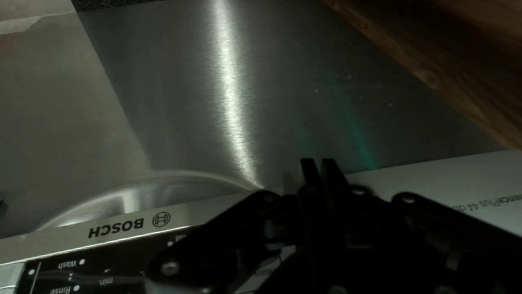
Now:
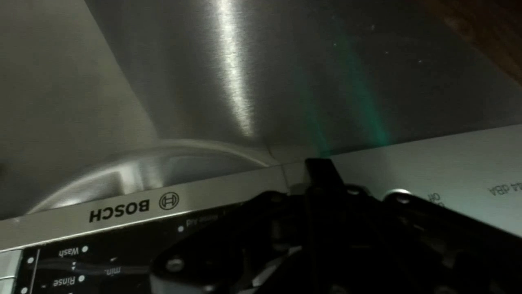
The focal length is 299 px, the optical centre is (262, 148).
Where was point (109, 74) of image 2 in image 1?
[116, 116]
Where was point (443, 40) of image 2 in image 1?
[411, 87]
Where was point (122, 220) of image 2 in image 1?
[118, 236]
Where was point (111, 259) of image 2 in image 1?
[105, 271]
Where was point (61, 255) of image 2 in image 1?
[60, 267]
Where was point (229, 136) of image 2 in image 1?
[220, 167]
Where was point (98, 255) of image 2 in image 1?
[93, 267]
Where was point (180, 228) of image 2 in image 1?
[169, 243]
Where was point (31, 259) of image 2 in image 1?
[32, 270]
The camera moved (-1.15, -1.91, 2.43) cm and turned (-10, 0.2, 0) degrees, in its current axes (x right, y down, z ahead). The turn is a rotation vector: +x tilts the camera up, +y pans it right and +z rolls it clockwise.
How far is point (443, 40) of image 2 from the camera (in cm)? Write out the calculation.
In image 1: (411, 87)
Lens distortion: small
Corrected for the turn = (411, 87) rotated by (10, -0.2, 0) degrees = (418, 30)
Shift in x = 418 − 443 = -25 px
Pixels from centre = 418 − 262 = 156 px
Depth = (focal length × move right − pixels from centre × move ahead) ÷ shift = (299 × (-1.15) − 156 × 2.43) ÷ (-25) = (-343.85 − 379.08) ÷ (-25) = -722.93 ÷ (-25) = 28.9 cm
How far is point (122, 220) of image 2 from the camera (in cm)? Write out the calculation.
In image 1: (118, 236)
Lens distortion: small
Corrected for the turn = (118, 236) rotated by (10, -0.2, 0) degrees = (122, 182)
Shift in y = 182 − 220 = -38 px
Pixels from centre = 182 − 148 = 34 px
Depth = (focal length × move down − pixels from centre × move ahead) ÷ shift = (299 × (-1.91) − 34 × 2.43) ÷ (-38) = (-571.09 − 82.62) ÷ (-38) = -653.71 ÷ (-38) = 17.2 cm
